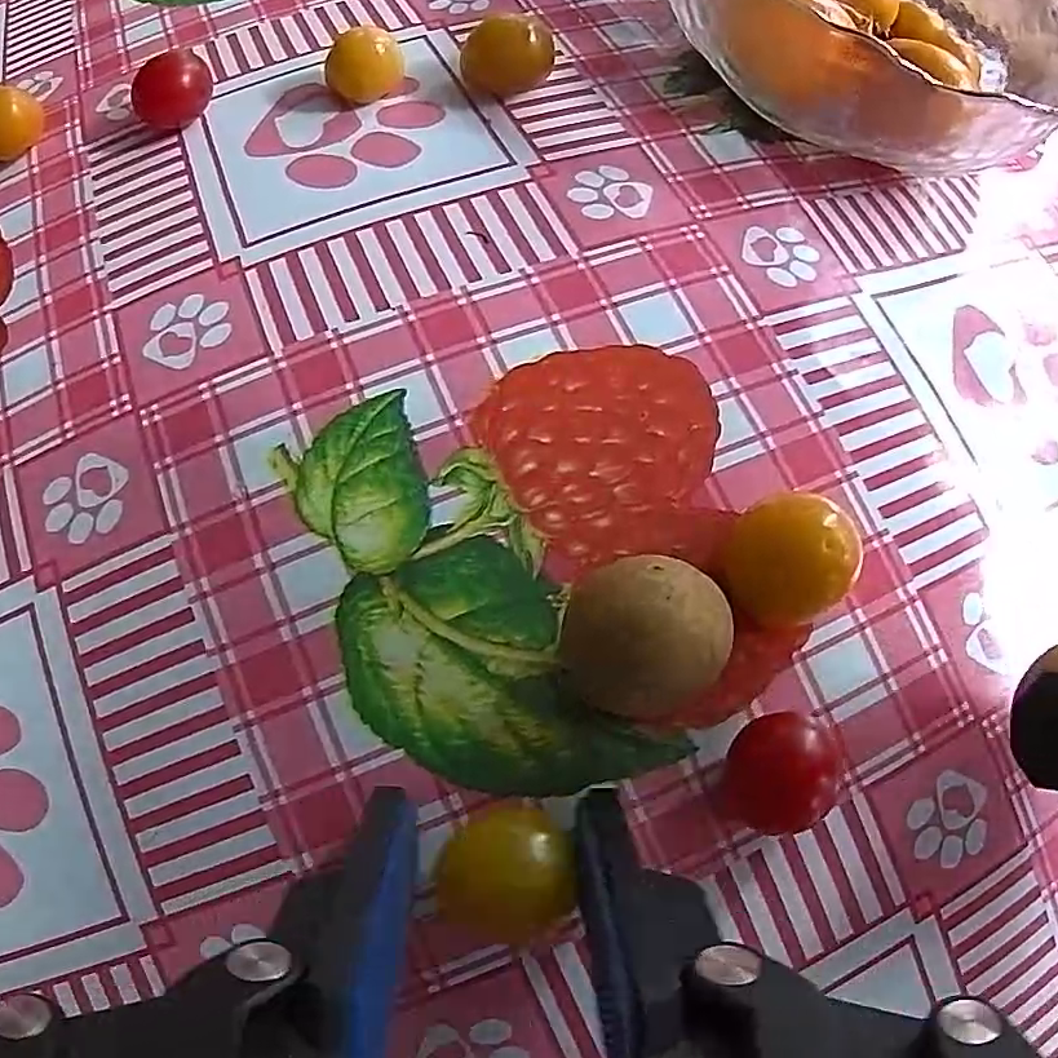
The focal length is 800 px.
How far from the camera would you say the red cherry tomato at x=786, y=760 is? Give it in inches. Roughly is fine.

5 inches

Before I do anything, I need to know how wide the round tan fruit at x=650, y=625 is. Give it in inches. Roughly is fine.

1 inch

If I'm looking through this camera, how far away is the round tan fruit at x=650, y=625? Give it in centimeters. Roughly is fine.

11 centimeters

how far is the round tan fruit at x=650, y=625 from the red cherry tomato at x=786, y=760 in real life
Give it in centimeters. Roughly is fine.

3 centimeters

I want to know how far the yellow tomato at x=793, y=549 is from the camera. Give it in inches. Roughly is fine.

5 inches

